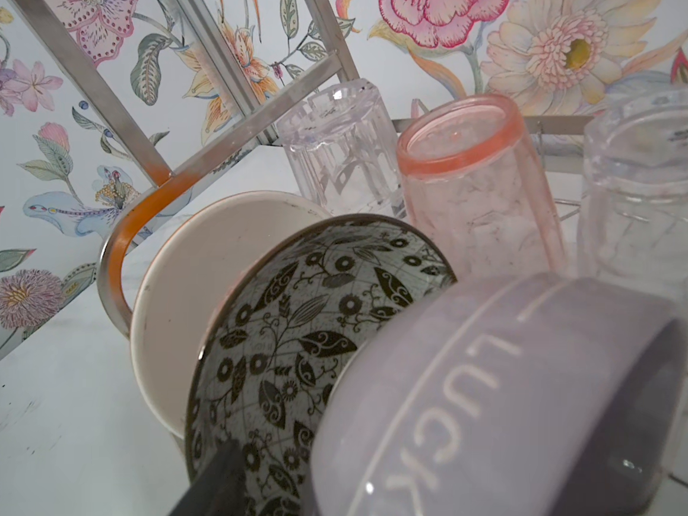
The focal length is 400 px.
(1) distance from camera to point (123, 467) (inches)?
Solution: Roughly 12.3 in.
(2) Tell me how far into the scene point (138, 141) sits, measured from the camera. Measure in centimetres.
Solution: Roughly 21.5 cm.
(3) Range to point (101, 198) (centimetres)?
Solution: Roughly 63.2 cm.
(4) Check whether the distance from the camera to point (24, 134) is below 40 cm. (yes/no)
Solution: No.
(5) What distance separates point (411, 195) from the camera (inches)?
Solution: Roughly 7.4 in.
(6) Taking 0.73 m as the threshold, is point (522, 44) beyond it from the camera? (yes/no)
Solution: No.
